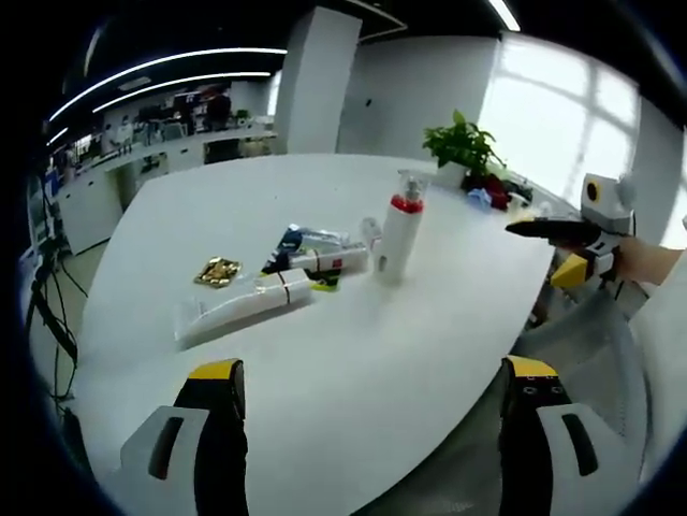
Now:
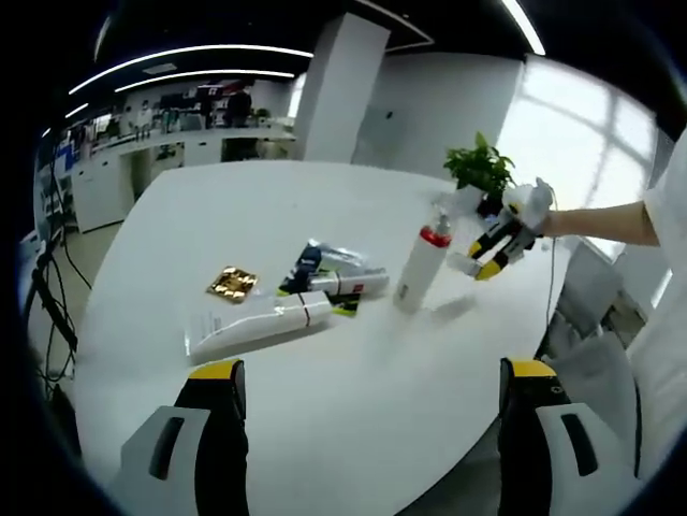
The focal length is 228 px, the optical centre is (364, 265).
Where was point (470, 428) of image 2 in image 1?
[462, 395]
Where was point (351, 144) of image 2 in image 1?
[333, 135]
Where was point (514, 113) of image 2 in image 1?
[493, 90]
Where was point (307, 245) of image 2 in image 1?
[288, 230]
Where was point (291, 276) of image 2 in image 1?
[273, 259]
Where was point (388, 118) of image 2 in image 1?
[367, 106]
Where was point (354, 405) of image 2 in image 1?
[338, 376]
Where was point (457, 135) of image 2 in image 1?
[437, 116]
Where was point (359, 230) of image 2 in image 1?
[339, 212]
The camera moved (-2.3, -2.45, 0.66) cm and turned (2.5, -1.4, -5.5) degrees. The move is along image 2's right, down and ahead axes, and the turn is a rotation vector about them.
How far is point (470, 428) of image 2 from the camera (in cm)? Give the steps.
In image 1: (462, 395)
Lens distortion: too large to triangulate
Depth ≈ 19.5 cm
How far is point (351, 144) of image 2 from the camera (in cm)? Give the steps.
In image 1: (333, 135)
Lens distortion: too large to triangulate
Depth ≈ 273.6 cm
